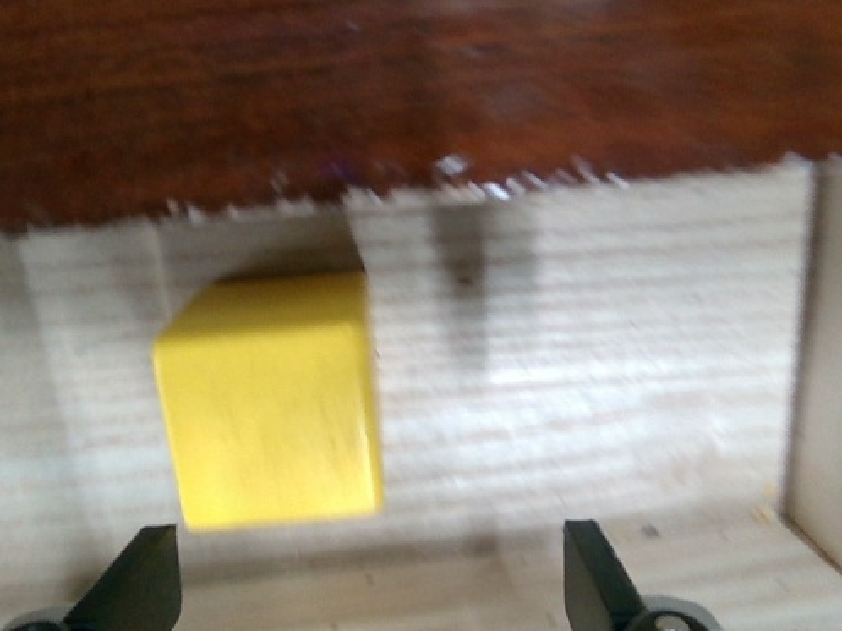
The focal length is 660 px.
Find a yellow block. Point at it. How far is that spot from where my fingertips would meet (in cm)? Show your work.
Where the fingertips would meet: pixel (372, 533), depth: about 16.4 cm
Yellow block: pixel (274, 398), depth: about 15.2 cm
Ahead = object depth - fingertip depth = 15.2 - 16.4 = -1.2 cm
Right of the fingertips: about -2.2 cm
Down from the fingertips: about -3.6 cm
Total distance = sqrt(ahead^2 + right^2 + down^2) = sqrt((-1.2)^2 + (-2.2)^2 + (-3.6)^2) = 4.4 cm
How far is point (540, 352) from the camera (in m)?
0.21
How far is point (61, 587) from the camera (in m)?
0.22
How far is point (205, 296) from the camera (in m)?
0.18
